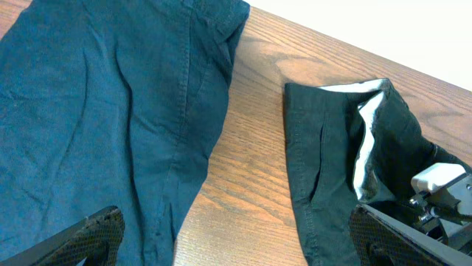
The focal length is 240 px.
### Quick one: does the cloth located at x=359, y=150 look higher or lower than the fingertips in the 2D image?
In the 2D image, the cloth located at x=359, y=150 appears higher than the fingertips.

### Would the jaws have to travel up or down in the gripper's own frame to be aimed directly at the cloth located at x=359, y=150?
The gripper should go down.

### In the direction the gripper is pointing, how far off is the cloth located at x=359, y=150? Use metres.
Something like 0.257m.

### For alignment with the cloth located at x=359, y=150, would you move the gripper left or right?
Right!

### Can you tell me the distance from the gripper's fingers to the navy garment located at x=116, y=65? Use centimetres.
That's about 24.3cm.

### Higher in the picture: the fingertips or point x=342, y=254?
The fingertips are higher in the picture.

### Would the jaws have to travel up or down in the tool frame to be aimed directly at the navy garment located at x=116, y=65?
Go up.

